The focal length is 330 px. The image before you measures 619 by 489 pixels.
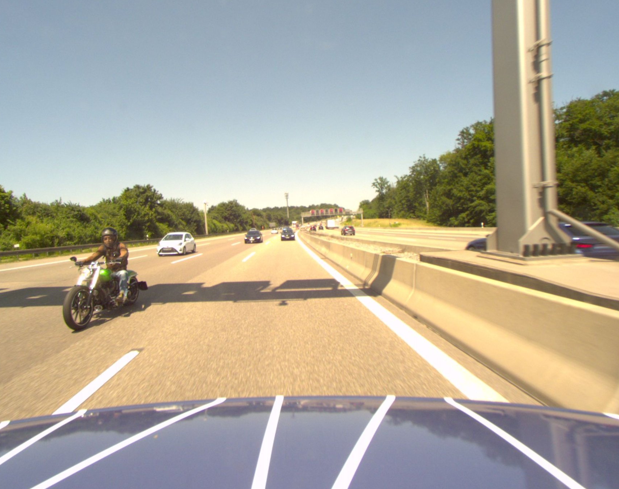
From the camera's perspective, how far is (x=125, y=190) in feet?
188

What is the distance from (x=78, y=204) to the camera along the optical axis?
36.8 meters

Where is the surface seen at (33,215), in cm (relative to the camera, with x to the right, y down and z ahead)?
(-2802, -288, 3064)

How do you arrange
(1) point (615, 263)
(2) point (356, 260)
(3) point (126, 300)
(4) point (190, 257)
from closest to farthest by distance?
(1) point (615, 263) < (3) point (126, 300) < (2) point (356, 260) < (4) point (190, 257)

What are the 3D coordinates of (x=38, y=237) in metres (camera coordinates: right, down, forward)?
(-23.92, -0.63, 26.79)

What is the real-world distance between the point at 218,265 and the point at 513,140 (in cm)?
8209

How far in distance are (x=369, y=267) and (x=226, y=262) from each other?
9.61 metres

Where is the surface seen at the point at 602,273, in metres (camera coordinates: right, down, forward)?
(3.53, 0.34, 4.38)

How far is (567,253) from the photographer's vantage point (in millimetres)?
4437

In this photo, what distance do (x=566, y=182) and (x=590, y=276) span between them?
55.5m

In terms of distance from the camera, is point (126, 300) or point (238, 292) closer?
point (126, 300)

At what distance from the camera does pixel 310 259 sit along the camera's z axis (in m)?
16.9

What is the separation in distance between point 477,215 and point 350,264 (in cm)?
7105

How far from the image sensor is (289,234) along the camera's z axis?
43.9 metres

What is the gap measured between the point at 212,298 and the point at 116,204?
4485cm

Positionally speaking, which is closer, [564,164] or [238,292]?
[238,292]

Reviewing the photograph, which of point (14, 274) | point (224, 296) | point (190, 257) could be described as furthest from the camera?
point (190, 257)

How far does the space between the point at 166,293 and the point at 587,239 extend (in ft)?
27.8

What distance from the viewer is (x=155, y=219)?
5255 cm

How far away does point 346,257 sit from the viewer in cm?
1215

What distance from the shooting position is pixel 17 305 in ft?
23.9

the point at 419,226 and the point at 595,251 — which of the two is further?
the point at 419,226

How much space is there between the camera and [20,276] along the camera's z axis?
12.6m
